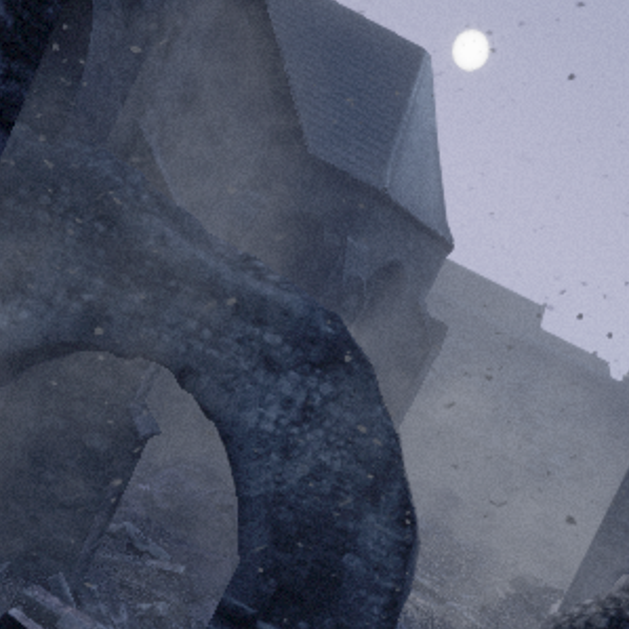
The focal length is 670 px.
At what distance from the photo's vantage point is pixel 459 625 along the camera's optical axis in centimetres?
1124

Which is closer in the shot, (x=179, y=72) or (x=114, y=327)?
(x=114, y=327)

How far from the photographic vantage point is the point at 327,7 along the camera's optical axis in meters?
19.4

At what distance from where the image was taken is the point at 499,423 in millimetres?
30560

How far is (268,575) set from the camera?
208 inches

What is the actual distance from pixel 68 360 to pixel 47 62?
2834 mm

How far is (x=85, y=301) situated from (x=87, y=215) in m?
0.71

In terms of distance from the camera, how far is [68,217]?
19.4 feet

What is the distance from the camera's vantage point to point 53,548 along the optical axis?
23.4ft

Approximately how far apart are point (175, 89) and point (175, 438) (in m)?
7.90

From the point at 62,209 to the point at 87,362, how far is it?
6.31 feet

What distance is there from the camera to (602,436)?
31955mm

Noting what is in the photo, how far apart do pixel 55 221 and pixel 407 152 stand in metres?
12.7

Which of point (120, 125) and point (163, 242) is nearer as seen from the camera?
point (163, 242)

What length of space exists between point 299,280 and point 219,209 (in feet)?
13.1

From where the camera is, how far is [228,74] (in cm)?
1029

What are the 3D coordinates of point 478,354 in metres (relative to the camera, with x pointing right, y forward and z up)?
(8.48, 33.71, -2.16)

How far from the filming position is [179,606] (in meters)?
7.86

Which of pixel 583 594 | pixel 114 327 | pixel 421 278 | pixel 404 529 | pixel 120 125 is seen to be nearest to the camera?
pixel 404 529

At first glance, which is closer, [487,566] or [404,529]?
[404,529]

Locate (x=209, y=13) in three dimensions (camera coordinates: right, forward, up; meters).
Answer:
(-1.09, 7.92, 3.22)

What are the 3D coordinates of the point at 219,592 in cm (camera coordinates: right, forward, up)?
(-117, 825, -351)

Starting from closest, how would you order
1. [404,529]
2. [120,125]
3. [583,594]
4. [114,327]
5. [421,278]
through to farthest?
[404,529] < [114,327] < [120,125] < [583,594] < [421,278]
